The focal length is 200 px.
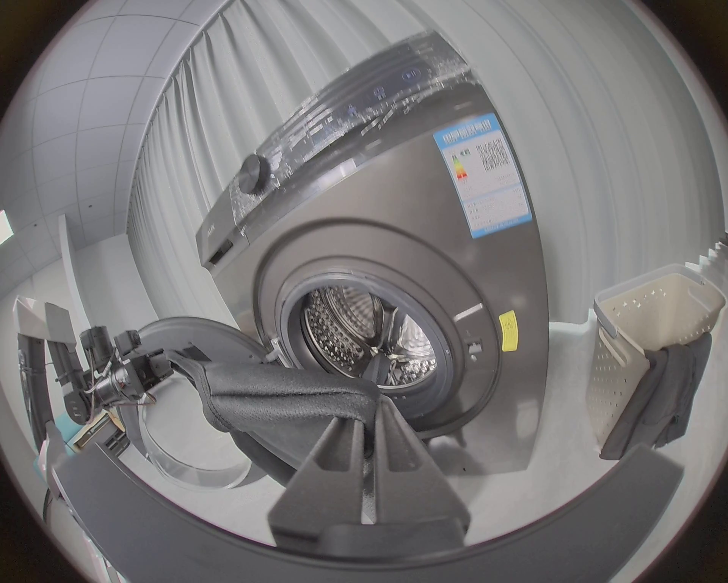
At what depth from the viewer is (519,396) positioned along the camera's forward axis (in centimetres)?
23.1

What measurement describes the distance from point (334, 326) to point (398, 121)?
0.624 meters

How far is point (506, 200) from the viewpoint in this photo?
0.515ft

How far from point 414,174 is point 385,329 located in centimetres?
52.2

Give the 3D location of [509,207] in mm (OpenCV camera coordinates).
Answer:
(143, -83, 158)

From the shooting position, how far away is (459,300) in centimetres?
22.5

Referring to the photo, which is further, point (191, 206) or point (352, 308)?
point (191, 206)

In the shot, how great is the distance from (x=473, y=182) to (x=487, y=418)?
0.356 meters

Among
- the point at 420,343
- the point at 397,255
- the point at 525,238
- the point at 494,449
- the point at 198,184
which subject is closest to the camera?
the point at 525,238

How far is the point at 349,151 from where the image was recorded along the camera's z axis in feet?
0.621

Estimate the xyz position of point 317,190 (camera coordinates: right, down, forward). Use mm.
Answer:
(-58, -124, 224)

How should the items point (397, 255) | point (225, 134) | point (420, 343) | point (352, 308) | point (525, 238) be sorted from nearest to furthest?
point (525, 238), point (397, 255), point (420, 343), point (352, 308), point (225, 134)

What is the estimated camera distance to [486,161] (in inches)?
5.88

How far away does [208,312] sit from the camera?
4.820ft

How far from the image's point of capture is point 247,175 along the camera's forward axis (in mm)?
236

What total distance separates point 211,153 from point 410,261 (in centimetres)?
146.9

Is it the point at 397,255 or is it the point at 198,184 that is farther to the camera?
the point at 198,184

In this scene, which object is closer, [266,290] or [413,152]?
[413,152]

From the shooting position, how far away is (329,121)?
17.9 cm

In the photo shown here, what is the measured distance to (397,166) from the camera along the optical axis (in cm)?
18.2

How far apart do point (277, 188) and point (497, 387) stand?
423mm

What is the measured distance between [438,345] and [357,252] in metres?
0.166

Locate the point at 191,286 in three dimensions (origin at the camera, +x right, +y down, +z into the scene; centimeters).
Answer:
(-161.5, -4.4, 148.3)
